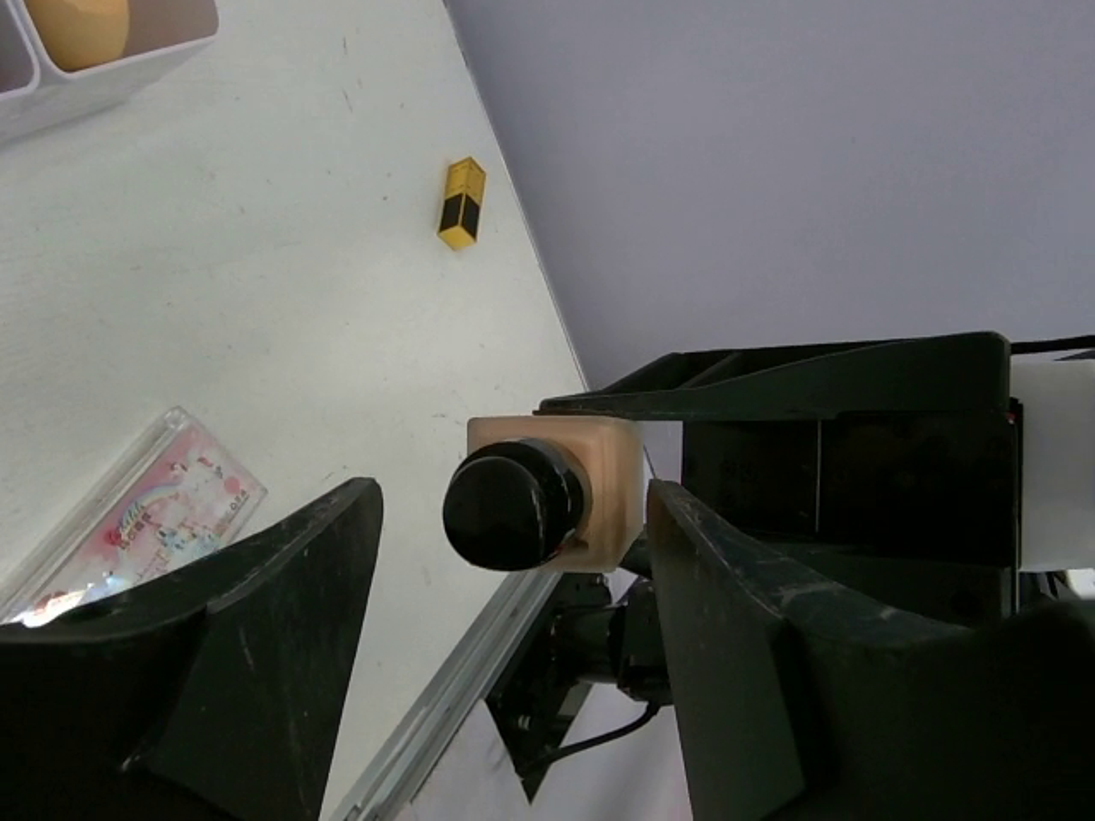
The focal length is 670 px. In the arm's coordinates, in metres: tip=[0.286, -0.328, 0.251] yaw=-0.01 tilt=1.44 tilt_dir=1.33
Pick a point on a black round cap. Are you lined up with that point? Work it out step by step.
Black round cap: pixel (515, 500)
Spot straight below the gripper: (510, 492)
Gap right in the picture ≈ -0.027 m
Gap up in the picture ≈ -0.011 m
Picture right, in the arm's axes = (cos(yaw), sin(yaw)) = (cos(-0.01), sin(-0.01)) = (1.000, -0.010)
Picture up, in the arm's axes = (-sin(yaw), cos(yaw)) = (0.010, 1.000)
Move = gap right × picture right + gap up × picture up = -0.027 × (1.000, -0.010) + (-0.011) × (0.010, 1.000) = (-0.027, -0.011) m
Target = tip + move = (0.286, -0.328) + (-0.027, -0.011) = (0.259, -0.339) m
Length of the move = √((-0.027)² + (-0.011)²) = 0.029 m
Lined up (within 0.02 m)? 0.029 ≥ 0.02, so no
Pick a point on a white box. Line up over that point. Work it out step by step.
White box: pixel (168, 29)
Spot straight below the gripper: (510, 492)
Gap right in the picture ≈ -0.035 m
Gap up in the picture ≈ 0.235 m
Picture right, in the arm's axes = (cos(yaw), sin(yaw)) = (cos(-0.01), sin(-0.01)) = (1.000, -0.010)
Picture up, in the arm's axes = (-sin(yaw), cos(yaw)) = (0.010, 1.000)
Move = gap right × picture right + gap up × picture up = -0.035 × (1.000, -0.010) + 0.235 × (0.010, 1.000) = (-0.033, 0.235) m
Target = tip + move = (0.286, -0.328) + (-0.033, 0.235) = (0.253, -0.093) m
Length of the move = √((-0.033)² + 0.235²) = 0.237 m
Lined up already (within 0.02 m)? 0.237 ≥ 0.02, so no
